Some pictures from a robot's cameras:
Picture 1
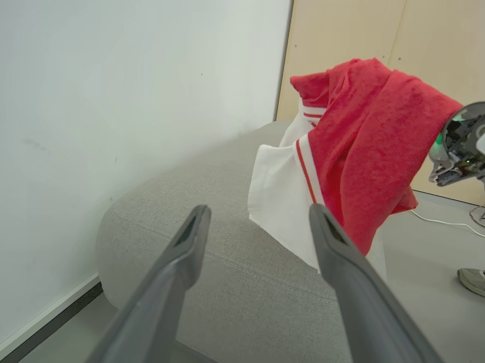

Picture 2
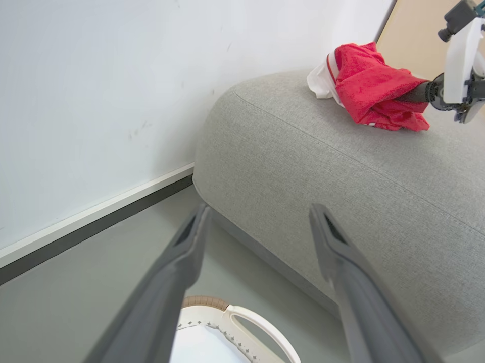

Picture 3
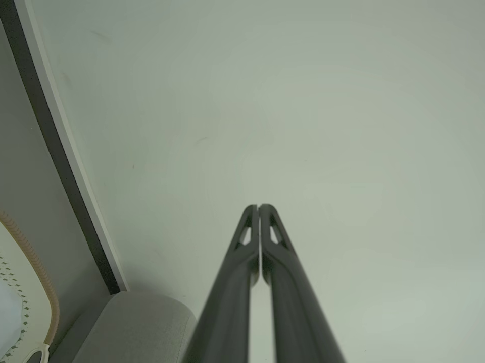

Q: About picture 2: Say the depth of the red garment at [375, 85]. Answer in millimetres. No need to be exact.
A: 333 mm, roughly.
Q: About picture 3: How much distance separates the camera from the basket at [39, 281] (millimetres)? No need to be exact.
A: About 423 mm.
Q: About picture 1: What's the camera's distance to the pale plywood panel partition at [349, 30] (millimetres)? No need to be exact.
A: It's roughly 1393 mm from the lens.
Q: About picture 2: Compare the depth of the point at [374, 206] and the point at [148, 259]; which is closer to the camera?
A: The point at [374, 206] is closer.
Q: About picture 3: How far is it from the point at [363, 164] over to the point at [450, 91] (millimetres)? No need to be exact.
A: About 230 mm apart.
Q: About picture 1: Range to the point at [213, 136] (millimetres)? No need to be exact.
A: Estimated at 1051 mm.
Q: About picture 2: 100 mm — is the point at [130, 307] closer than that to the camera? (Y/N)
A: Y
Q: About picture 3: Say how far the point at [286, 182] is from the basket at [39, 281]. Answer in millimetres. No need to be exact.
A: Close to 535 mm.
